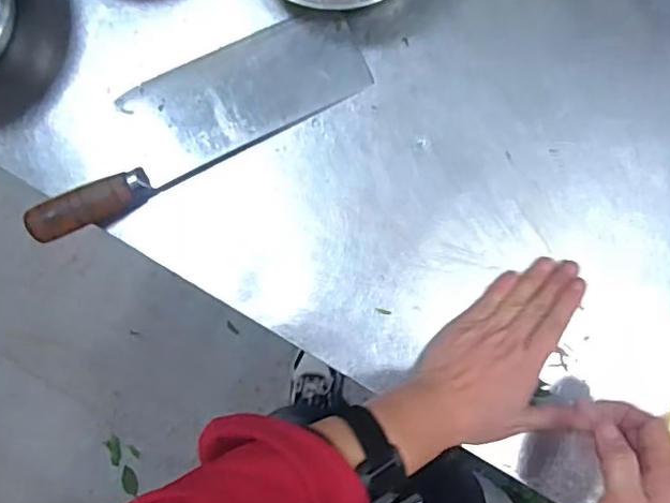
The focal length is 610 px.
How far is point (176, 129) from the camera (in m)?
0.48
